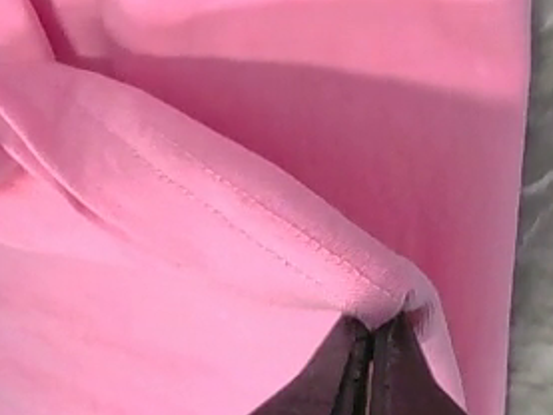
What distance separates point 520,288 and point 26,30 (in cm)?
14.0

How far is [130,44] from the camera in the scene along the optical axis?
0.195 metres

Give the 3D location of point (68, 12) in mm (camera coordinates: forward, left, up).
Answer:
(199, 49, 47)

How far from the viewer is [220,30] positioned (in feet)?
0.607

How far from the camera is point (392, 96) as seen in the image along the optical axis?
0.177 m

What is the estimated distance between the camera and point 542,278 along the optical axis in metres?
0.200

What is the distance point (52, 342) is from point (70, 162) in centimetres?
9.7

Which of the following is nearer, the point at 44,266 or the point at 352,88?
the point at 352,88

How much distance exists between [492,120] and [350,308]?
6.3 cm

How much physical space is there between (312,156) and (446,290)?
47 mm

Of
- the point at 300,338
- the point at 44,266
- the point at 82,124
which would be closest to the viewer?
the point at 82,124

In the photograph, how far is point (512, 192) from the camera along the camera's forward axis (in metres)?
0.183

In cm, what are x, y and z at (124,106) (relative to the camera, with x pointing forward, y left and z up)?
(17.6, 3.2, 2.2)

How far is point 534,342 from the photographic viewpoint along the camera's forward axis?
0.214m

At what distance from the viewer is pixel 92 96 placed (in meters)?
0.180

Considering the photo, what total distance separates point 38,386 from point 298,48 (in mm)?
153

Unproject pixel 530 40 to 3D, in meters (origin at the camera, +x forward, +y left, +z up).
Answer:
(0.165, -0.055, 0.036)

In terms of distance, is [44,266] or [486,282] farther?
[44,266]

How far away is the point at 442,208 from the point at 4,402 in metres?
0.177

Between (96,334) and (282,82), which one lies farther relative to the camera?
(96,334)

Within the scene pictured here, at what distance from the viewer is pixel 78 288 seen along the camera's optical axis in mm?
230

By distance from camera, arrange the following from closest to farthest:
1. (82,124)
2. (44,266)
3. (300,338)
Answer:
(82,124), (300,338), (44,266)

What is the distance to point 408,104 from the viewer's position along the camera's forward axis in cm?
17.6
